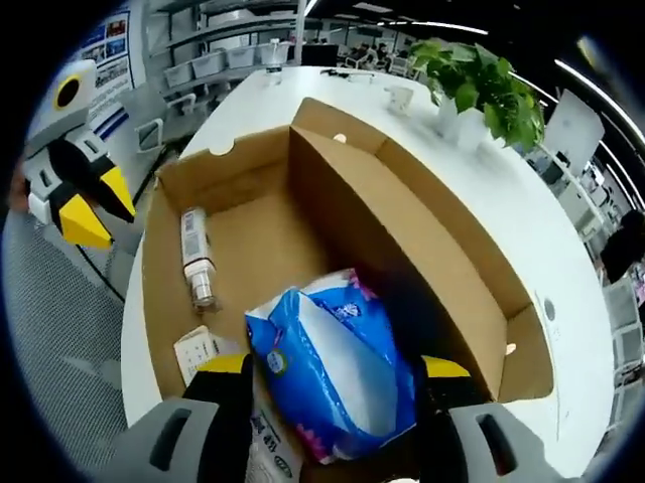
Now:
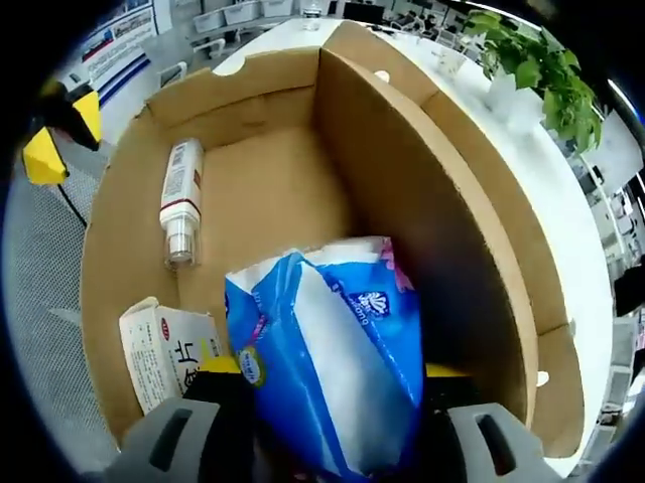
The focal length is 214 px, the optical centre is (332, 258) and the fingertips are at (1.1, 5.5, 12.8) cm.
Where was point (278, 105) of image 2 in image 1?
[261, 173]
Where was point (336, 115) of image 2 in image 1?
[307, 181]
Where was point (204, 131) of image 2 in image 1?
[204, 200]
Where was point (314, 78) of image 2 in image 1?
[287, 152]
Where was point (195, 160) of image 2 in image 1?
[203, 225]
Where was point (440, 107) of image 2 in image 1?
[391, 151]
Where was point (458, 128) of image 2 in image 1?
[406, 168]
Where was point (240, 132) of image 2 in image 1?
[233, 199]
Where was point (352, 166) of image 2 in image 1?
[323, 219]
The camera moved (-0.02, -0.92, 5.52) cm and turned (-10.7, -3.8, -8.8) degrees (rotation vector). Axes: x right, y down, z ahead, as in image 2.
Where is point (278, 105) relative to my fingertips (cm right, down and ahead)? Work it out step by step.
In image 1: (261, 173)
Lens distortion: too large to triangulate
Estimated depth ≈ 15.4 cm
Right of the camera ≈ -4.9 cm
Down from the camera ≈ -14.1 cm
From the fingertips = (right, down, depth) − fingertips = (-4.9, -14.1, 15.4) − (1.1, 5.5, 12.8) = (-6.0, -19.6, 2.6) cm
Between the fingers? no
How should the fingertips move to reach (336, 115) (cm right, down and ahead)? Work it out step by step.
In image 1: (307, 181)
Lens distortion: too large to triangulate
Estimated depth ≈ 13.6 cm
Right of the camera ≈ 0.3 cm
Down from the camera ≈ -10.9 cm
From the fingertips = (right, down, depth) − fingertips = (0.3, -10.9, 13.6) − (1.1, 5.5, 12.8) = (-0.8, -16.4, 0.8) cm
Between the fingers? no
